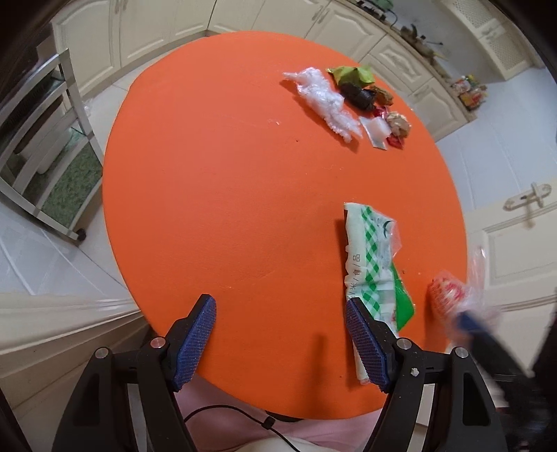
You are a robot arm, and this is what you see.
How far is the green wrapper located at (352, 74) from me, looking through this camera? Answer in cm. No need to be exact. -> 21 centimetres
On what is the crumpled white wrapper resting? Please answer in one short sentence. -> The crumpled white wrapper is resting on the orange tabletop.
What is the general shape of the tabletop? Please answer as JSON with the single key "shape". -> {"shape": "round"}
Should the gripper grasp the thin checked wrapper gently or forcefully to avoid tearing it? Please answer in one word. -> Gently
